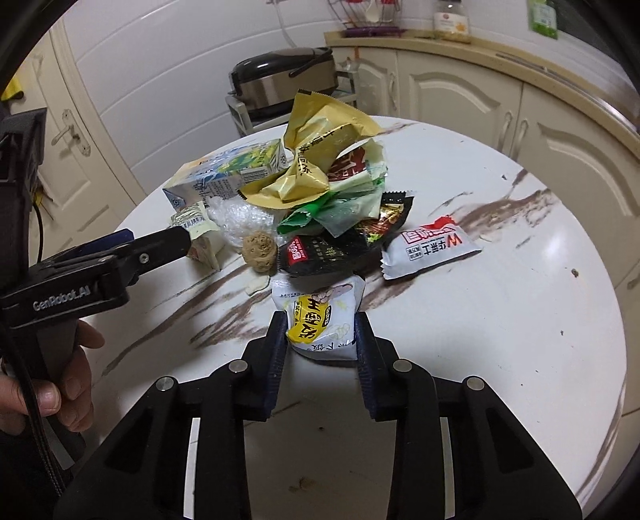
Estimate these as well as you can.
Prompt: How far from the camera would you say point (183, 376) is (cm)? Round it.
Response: 12 centimeters.

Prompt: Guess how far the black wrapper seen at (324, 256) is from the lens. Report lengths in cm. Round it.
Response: It's about 13 centimeters away.

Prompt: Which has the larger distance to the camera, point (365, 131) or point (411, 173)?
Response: I'd go with point (411, 173).

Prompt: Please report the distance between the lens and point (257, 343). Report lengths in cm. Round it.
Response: Somewhere near 9 centimeters.

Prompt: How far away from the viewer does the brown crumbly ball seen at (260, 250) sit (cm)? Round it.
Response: Depth: 15 centimeters.

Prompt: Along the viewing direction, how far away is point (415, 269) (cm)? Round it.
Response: Roughly 13 centimeters from the viewpoint.

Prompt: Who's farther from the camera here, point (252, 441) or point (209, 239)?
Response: It's point (209, 239).

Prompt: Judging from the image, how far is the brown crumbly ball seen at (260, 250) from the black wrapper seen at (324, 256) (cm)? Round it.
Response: Around 4 centimeters, point to point.

